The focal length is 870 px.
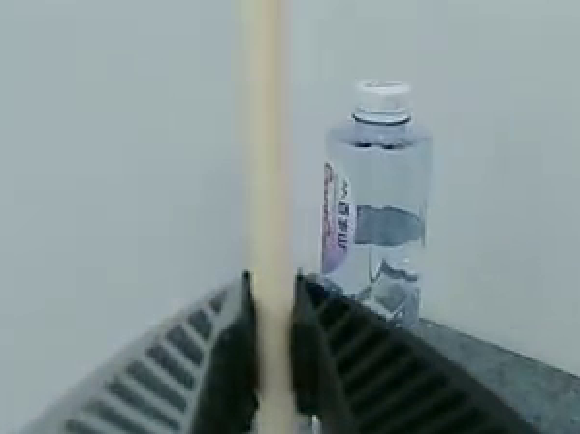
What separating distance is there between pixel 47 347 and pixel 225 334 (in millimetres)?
535

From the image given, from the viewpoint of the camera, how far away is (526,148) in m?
0.642

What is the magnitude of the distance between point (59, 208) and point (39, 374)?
116mm

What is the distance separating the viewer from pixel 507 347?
2.273 feet

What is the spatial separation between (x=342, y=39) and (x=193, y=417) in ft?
2.156

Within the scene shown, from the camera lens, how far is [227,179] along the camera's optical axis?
0.725 meters

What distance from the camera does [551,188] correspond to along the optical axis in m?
0.639

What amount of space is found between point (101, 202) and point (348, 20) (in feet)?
0.839

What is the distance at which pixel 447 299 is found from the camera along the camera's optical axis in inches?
28.47

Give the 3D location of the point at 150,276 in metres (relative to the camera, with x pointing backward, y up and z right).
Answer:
(-0.678, -0.044, -0.105)

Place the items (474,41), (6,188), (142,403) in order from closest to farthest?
(142,403) < (6,188) < (474,41)

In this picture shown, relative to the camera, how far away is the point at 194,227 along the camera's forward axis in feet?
2.307

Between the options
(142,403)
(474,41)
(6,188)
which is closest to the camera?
(142,403)

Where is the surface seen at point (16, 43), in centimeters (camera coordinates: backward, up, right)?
(-54.4, 10.7, -16.7)

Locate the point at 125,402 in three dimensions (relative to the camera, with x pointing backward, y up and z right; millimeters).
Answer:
(-101, -20, -18)

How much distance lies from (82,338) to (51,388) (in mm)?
38

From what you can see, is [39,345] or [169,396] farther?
[39,345]

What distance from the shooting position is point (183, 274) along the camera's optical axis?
2.318 feet

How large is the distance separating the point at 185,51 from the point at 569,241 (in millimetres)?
319

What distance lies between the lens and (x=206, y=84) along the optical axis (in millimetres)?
674

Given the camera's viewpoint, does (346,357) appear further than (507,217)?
No

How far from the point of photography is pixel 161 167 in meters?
0.660
